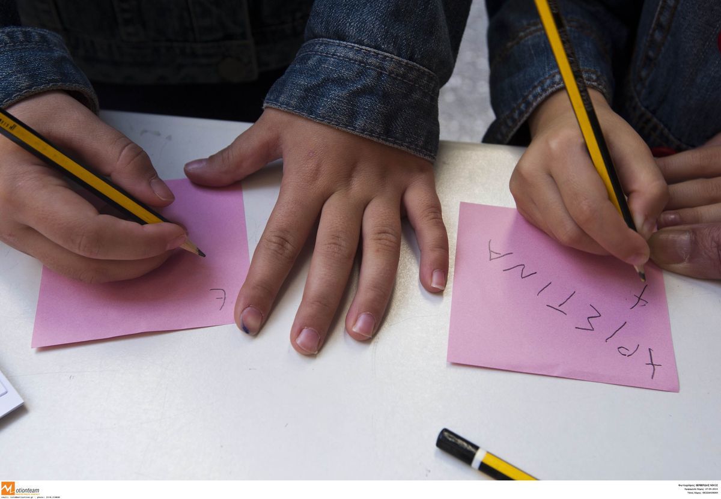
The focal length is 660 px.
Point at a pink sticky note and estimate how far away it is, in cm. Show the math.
Location: (554, 306)
Edges: (456, 265), (675, 358)
Span in pixels = sqrt((675 - 456)^2 + (358 - 265)^2) = 238 px
Physical span ≈ 7.8 cm
Distance from the camera = focal length * physical span / span in pixels = 660 * 7.8 / 238 = 21.6 cm
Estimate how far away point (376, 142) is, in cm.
23.9
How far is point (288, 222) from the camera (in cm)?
22.5
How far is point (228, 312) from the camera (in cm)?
21.3
